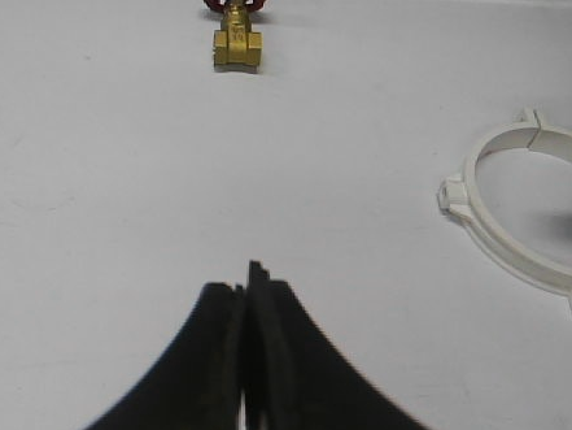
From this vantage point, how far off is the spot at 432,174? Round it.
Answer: 0.43 metres.
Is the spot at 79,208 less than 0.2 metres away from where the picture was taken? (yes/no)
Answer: No.
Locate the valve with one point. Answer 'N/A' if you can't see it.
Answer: 236,18
